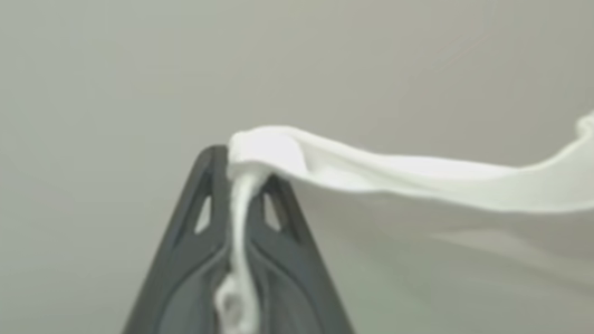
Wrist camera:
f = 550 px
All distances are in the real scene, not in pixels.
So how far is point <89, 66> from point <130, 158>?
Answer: About 86 mm, straight-line.
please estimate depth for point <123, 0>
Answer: Roughly 398 mm from the viewpoint.
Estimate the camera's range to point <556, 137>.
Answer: Point <556, 137> sits about 492 mm away.
